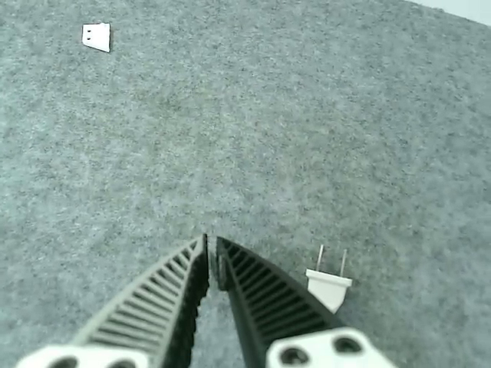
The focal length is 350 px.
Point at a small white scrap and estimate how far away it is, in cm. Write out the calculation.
Pixel: (96, 34)
Opposite edges: (82, 36), (109, 37)
Apparent size = √((109 − 82)² + (37 − 36)²) = 27 px
True size ≈ 1.8 cm
Distance from the camera = focal length × true size / apparent size = 350 × 1.8 / 27 = 23.3 cm
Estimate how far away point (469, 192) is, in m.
0.213
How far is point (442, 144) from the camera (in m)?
0.225
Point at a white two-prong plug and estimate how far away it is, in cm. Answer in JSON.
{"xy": [327, 287], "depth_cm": 17.1}
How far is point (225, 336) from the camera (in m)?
0.168
